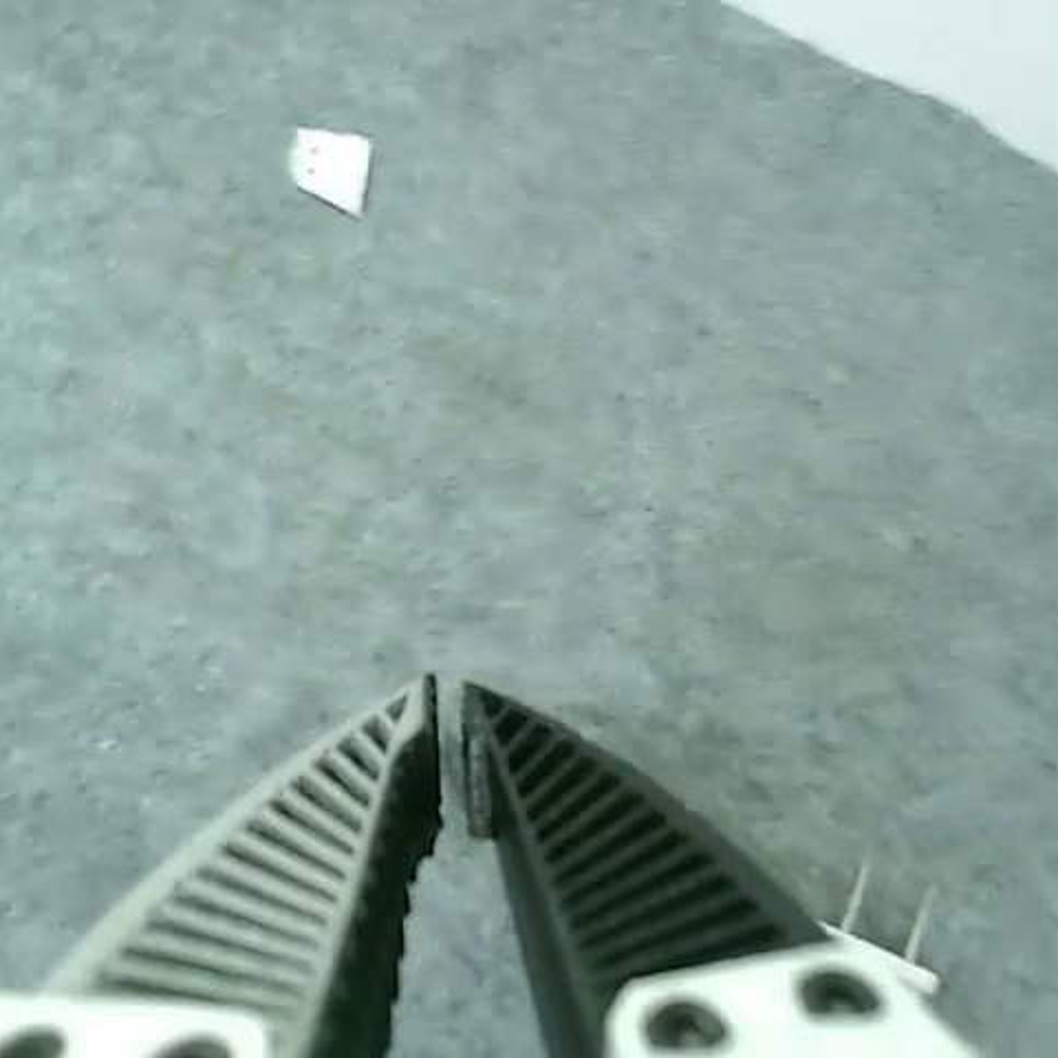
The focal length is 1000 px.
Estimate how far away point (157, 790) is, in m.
0.18
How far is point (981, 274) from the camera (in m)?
0.28
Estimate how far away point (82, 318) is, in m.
0.22
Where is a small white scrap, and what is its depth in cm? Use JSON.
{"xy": [327, 159], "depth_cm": 25.4}
